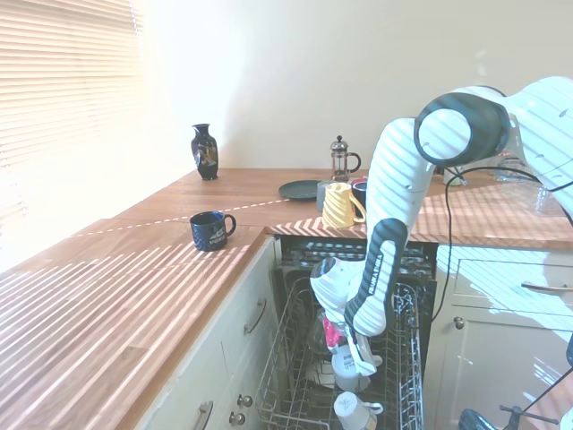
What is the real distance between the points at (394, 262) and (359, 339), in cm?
26.0
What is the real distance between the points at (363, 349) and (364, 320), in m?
0.139
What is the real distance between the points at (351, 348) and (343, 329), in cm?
4.4
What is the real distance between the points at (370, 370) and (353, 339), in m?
0.078
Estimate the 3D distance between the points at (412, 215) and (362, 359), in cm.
34.9
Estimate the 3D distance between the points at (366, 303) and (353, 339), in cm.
15.8
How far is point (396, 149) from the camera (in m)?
0.594
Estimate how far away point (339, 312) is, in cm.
80.2
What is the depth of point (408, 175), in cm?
60.1
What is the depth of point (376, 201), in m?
0.643
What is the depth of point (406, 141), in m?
0.584
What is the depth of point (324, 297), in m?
0.790
